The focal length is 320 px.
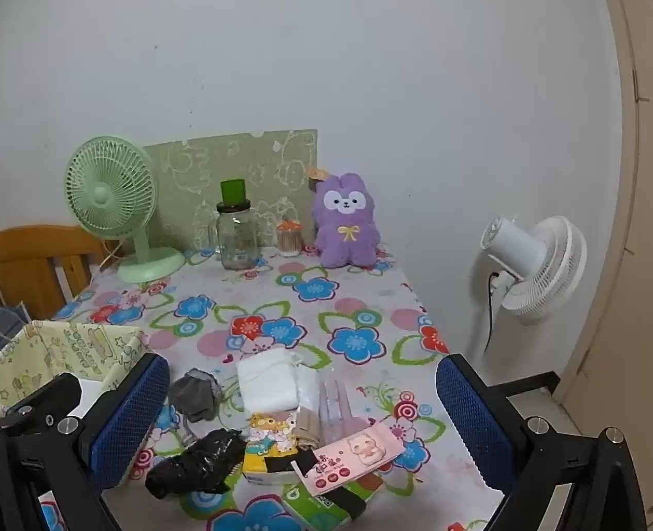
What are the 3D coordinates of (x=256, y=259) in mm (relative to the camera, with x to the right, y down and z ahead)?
(-151, -12, 679)

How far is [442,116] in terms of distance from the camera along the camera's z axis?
2.269 ft

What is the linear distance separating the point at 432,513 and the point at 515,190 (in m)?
0.84

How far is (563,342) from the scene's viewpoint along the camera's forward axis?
1.04 meters

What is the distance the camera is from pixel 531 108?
2.239 feet

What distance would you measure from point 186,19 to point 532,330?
56.62 inches

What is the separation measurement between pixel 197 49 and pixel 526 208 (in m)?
0.98

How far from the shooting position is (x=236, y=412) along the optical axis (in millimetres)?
315

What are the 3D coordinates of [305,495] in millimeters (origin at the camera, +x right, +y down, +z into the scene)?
(-13, 182, 205)

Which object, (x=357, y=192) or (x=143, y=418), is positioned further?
(x=357, y=192)

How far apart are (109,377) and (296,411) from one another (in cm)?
17.7

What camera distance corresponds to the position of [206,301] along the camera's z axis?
539 millimetres

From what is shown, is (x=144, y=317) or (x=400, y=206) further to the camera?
(x=400, y=206)

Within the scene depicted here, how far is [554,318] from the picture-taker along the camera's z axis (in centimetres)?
97.7

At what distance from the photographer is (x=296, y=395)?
313 mm

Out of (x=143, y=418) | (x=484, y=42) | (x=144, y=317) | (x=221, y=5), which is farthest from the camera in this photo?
(x=484, y=42)

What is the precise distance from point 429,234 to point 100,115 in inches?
36.55

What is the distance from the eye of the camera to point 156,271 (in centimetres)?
63.3

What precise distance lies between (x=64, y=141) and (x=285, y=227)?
0.69 m

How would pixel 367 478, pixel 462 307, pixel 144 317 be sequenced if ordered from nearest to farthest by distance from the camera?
pixel 367 478 → pixel 144 317 → pixel 462 307

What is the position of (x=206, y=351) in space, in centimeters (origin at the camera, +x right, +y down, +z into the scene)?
(-16.6, 12.0, 41.3)

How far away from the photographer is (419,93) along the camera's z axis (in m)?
0.67

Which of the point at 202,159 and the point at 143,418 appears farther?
the point at 202,159
